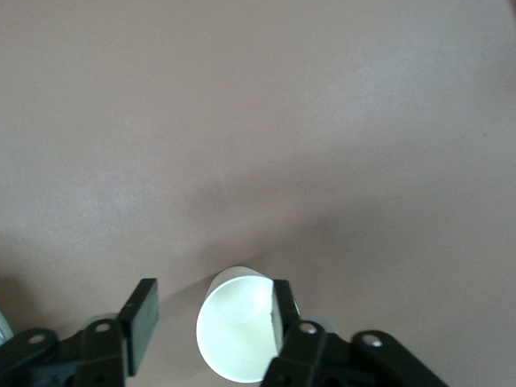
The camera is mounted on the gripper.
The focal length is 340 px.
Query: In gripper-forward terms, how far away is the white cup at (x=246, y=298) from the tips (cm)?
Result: approximately 15.1 centimeters
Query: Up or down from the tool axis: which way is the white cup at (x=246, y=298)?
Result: down
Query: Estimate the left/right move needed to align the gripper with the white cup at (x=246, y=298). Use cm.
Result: right: 2.1 centimeters
